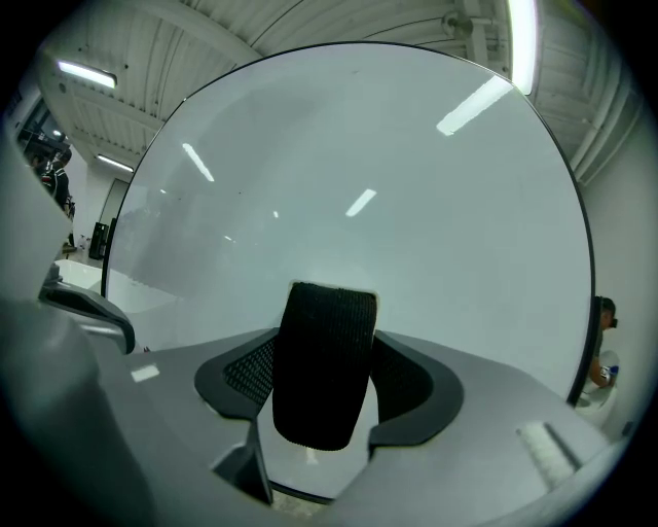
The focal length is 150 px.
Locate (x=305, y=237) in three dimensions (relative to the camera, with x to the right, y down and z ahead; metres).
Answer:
(-0.019, -0.019, 0.125)

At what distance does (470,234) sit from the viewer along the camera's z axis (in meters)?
0.12

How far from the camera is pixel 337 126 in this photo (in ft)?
0.42

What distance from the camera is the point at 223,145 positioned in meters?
0.14

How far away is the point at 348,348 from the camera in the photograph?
0.09m

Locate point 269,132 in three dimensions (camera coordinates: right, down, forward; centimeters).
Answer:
(-6.4, -13.8, 13.3)

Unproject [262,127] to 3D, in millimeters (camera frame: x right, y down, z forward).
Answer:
(-74, -148, 133)

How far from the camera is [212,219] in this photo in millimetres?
131

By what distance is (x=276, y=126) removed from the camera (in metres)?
0.13

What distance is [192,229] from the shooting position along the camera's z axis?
0.432ft

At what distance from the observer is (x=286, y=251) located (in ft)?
0.41

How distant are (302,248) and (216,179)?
12.3 cm

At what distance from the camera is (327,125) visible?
0.13 meters
